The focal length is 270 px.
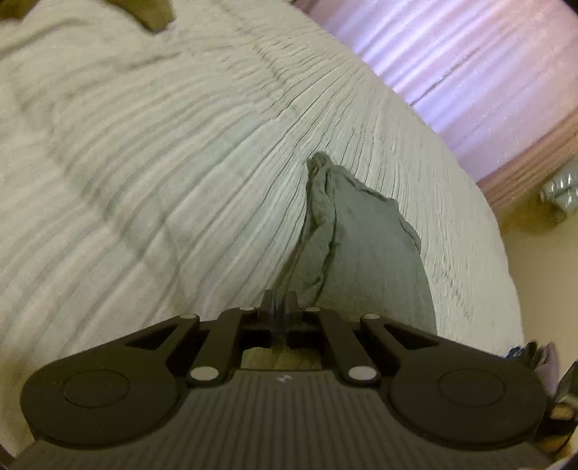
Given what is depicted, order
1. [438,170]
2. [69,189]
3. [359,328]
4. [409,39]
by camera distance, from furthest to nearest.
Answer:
[409,39]
[438,170]
[69,189]
[359,328]

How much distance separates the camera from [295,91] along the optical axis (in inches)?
17.30

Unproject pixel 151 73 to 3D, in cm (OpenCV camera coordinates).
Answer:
(-16.0, -18.8, 24.8)

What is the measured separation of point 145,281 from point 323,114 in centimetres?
41.5

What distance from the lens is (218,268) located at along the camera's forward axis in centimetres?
20.8

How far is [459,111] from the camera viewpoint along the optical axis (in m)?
1.255

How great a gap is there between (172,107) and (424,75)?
1519 mm

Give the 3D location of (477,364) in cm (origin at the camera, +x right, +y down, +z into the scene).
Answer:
(5.2, 3.6, 5.5)

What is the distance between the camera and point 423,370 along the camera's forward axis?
0.058m

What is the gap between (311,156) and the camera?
0.364m

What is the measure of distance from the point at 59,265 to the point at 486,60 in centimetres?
186.4

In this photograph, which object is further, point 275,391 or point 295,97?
point 295,97

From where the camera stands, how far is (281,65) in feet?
1.534

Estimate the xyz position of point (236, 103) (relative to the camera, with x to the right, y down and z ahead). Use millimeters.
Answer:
(-68, -170, 322)

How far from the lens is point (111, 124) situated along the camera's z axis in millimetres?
192

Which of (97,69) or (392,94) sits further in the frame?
(392,94)

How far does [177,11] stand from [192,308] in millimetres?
498

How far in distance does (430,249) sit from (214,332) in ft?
1.585

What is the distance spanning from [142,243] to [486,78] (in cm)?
179.7

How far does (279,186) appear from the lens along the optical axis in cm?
29.4

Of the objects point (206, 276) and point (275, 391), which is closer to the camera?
point (275, 391)

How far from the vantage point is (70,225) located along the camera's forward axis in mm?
145

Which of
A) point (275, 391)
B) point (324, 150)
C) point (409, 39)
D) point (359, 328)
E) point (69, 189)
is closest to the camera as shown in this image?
point (275, 391)
